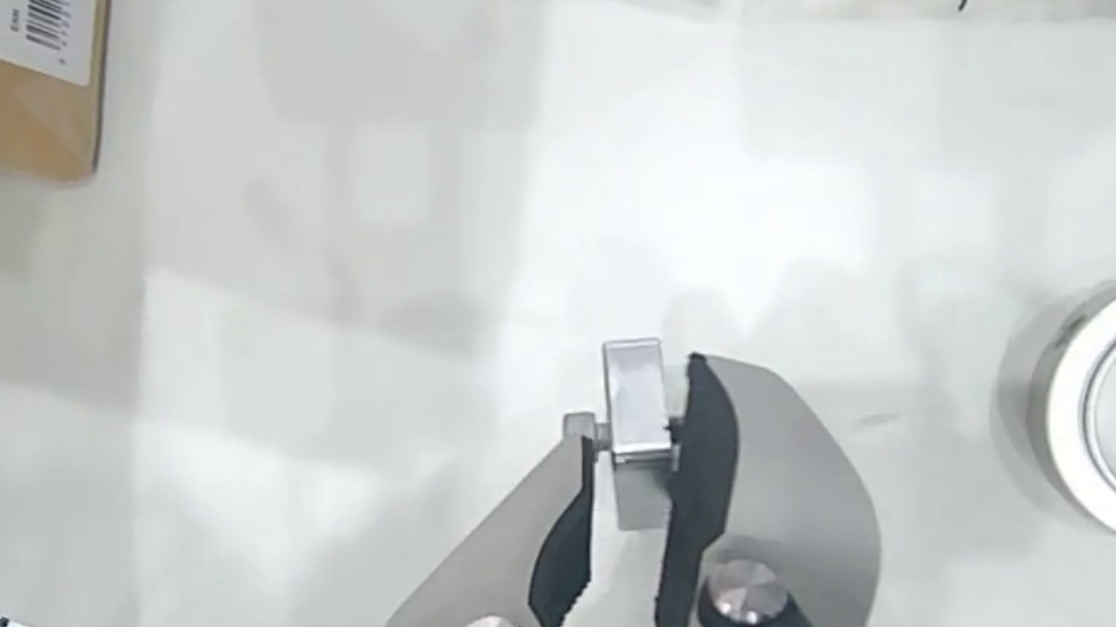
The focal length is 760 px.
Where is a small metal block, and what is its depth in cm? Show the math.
Position in the image: (634, 381)
Edges: (626, 339), (650, 529)
Size in pixels = sqrt((650 - 626)**2 + (529 - 339)**2) = 192 px
Real size ~ 3.2 cm
Depth = focal length * real size / size in pixels = 760 * 3.2 / 192 = 12.7 cm
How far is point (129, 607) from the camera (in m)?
0.222
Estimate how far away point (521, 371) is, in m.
0.177
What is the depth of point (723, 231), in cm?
15.9
